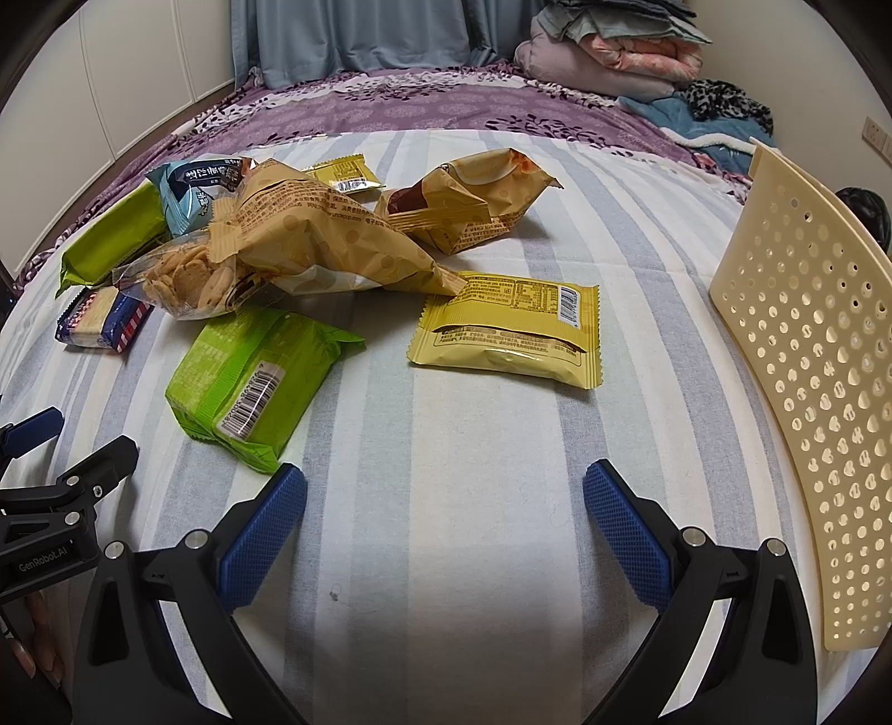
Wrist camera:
Checking the striped sheet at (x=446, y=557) against the yellow packet, the one with less depth is the striped sheet.
In real life, the yellow packet is about 3.0 inches long.
The picture puts the green pack at a depth of 4.2 inches.
